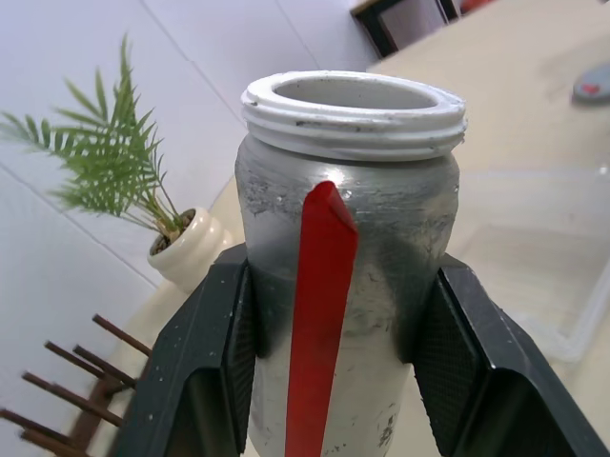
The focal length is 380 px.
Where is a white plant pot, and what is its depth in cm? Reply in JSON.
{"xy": [183, 262], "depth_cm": 48.8}
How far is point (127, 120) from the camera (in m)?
0.353
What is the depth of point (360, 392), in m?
0.079
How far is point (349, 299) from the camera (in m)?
0.067
